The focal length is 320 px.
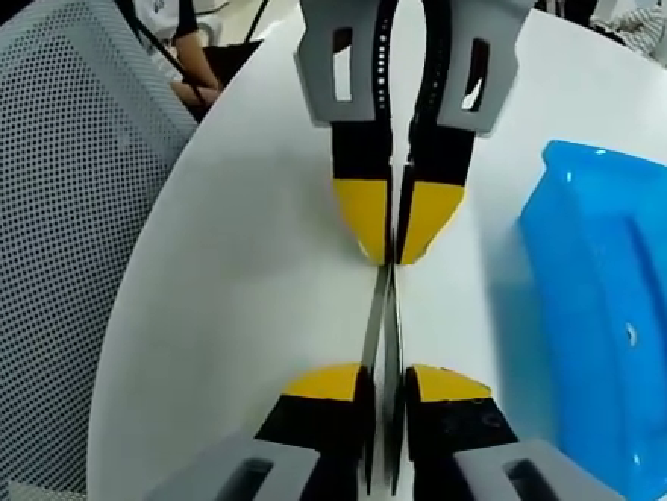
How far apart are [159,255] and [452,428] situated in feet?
0.524

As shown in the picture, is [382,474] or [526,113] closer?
[382,474]

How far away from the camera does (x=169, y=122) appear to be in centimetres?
20.0

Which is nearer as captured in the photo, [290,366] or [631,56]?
[290,366]

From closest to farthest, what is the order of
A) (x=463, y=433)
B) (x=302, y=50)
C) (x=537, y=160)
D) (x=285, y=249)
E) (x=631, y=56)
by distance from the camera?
(x=463, y=433)
(x=302, y=50)
(x=285, y=249)
(x=537, y=160)
(x=631, y=56)

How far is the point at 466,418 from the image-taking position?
70mm

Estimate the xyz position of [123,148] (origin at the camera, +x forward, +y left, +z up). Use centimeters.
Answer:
(17.9, 14.8, 6.4)

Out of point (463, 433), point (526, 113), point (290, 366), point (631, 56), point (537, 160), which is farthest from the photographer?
point (631, 56)

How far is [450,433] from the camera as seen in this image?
0.065 metres

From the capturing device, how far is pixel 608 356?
79 mm

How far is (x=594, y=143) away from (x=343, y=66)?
23.8 cm

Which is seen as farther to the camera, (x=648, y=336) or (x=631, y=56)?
(x=631, y=56)

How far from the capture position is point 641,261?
136 mm

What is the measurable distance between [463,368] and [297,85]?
0.231 metres

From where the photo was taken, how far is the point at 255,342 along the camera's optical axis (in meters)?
0.136

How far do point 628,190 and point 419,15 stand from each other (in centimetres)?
34.6

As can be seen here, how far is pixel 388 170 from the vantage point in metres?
0.114

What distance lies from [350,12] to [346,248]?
0.106 meters

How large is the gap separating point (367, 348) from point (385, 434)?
3.9cm

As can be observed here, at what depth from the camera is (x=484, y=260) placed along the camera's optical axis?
0.494 ft

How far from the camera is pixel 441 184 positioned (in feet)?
0.374

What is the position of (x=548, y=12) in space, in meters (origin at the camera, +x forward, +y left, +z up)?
(1.319, -1.349, 1.571)

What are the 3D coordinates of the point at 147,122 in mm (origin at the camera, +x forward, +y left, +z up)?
(187, 136, 85)
